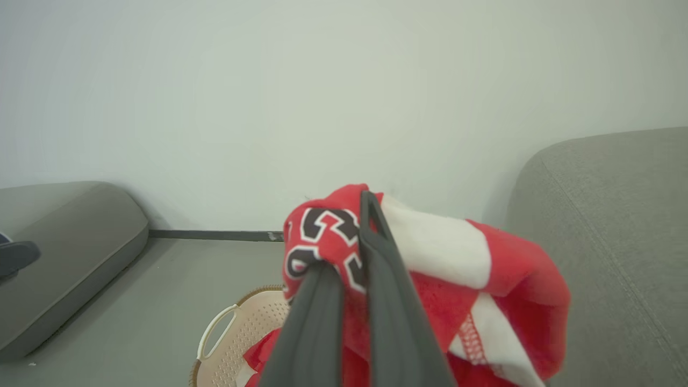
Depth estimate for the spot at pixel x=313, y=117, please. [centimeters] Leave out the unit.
61.9
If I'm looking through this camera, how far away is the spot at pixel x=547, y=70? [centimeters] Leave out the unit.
44.3
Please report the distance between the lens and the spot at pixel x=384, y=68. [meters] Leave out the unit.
0.516
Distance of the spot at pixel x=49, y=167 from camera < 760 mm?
no
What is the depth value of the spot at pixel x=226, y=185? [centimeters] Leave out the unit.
83.0
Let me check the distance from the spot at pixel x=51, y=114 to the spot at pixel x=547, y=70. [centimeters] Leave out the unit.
144.2
